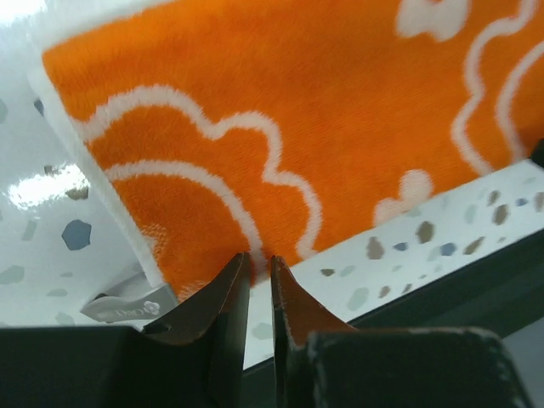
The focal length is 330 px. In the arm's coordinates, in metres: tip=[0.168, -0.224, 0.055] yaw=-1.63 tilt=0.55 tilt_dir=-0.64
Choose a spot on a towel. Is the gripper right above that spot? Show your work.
Towel: pixel (265, 127)
Where the gripper would land: (252, 250)
Error right in the image ≈ 0.008 m
Error up in the image ≈ 0.056 m
Image right, in the arm's axes = (cos(yaw), sin(yaw)) = (cos(-1.63), sin(-1.63)) = (-0.059, -0.998)
Image up, in the arm's axes = (-sin(yaw), cos(yaw)) = (0.998, -0.059)
Move = error right * image right + error up * image up = 0.008 * (-0.059, -0.998) + 0.056 * (0.998, -0.059) = (0.055, -0.011) m
Target = tip + move = (0.168, -0.224) + (0.055, -0.011) = (0.223, -0.235) m
Length of the move = sqrt(0.055^2 + (-0.011)^2) = 0.056 m
Lined up (within 0.02 m)? 0.056 >= 0.02, so no
